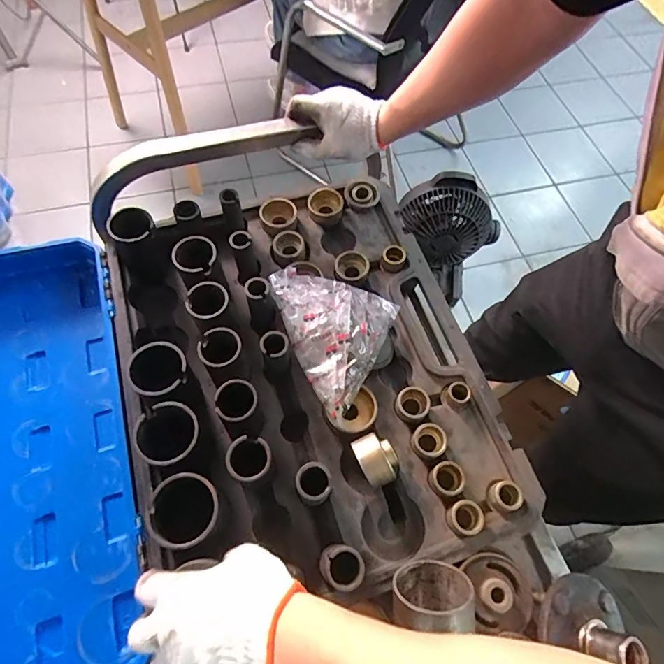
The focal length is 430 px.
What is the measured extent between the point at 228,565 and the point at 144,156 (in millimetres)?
488

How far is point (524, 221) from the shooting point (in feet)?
5.923

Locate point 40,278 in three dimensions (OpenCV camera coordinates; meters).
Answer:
(-0.417, -0.077, 0.609)

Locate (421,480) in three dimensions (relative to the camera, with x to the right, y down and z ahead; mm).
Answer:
(100, 166, 475)

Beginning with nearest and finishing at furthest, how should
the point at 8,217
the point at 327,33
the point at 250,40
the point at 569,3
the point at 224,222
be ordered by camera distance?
the point at 569,3 < the point at 224,222 < the point at 327,33 < the point at 8,217 < the point at 250,40

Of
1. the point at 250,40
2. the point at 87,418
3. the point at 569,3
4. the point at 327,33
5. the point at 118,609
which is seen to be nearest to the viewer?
the point at 569,3

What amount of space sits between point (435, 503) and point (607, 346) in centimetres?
31.9

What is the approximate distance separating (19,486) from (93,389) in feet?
0.429

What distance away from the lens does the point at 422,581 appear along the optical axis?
1.384 ft

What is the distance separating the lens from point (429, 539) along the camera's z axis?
452mm

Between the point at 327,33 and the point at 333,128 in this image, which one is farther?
the point at 327,33

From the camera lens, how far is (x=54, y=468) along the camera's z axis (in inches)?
19.94

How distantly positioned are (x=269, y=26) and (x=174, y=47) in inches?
23.54

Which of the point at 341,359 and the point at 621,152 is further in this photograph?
the point at 621,152

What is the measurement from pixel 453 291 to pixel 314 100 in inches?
39.92

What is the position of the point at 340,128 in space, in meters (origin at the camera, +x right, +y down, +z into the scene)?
(0.011, -0.266, 0.555)

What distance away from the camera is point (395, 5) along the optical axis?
1195 mm

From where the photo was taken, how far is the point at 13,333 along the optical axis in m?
0.583

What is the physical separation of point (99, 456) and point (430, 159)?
5.549ft

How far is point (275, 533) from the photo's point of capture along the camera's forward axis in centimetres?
46.9

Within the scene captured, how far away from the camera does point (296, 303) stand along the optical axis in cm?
52.8

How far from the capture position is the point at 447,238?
1.257 m
